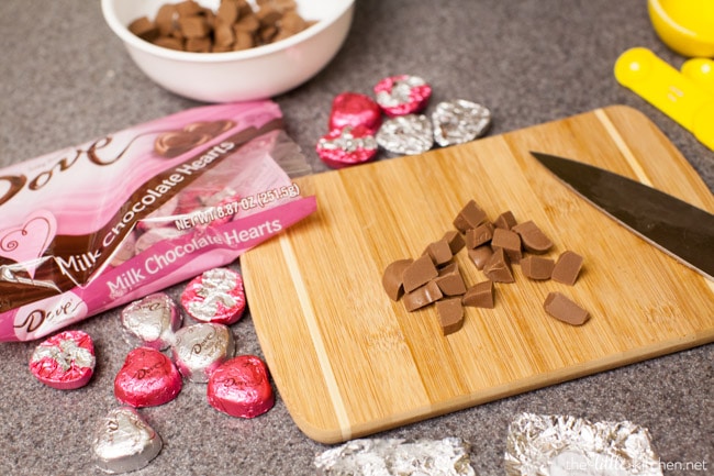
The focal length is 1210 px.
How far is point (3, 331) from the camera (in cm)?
56.7
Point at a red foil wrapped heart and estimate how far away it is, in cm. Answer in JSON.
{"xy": [241, 387], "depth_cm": 55.3}
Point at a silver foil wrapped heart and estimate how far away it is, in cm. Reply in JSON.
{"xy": [202, 350], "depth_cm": 56.4}
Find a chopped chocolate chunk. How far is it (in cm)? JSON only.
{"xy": [565, 309], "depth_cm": 55.9}
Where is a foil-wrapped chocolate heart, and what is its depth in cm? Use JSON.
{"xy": [147, 379], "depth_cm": 55.8}
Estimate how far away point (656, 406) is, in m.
0.55
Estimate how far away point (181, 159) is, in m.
0.62
